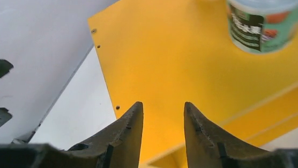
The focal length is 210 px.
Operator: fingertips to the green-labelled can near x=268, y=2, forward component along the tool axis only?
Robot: Around 62 mm forward.
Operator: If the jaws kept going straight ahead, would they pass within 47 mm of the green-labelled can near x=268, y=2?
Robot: No
